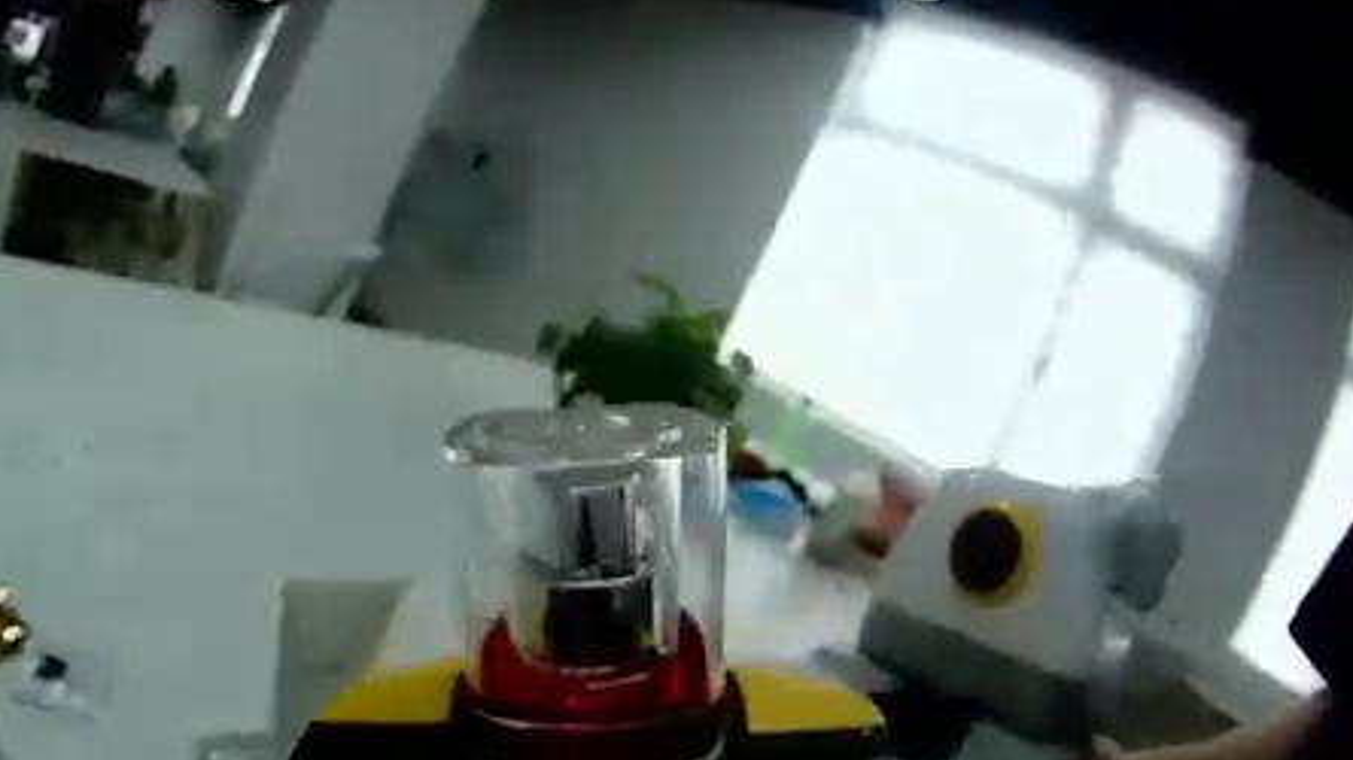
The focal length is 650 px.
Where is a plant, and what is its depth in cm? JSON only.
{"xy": [664, 360], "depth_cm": 101.9}
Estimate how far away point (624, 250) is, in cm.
293.6
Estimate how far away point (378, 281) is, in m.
3.824
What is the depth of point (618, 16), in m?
3.113
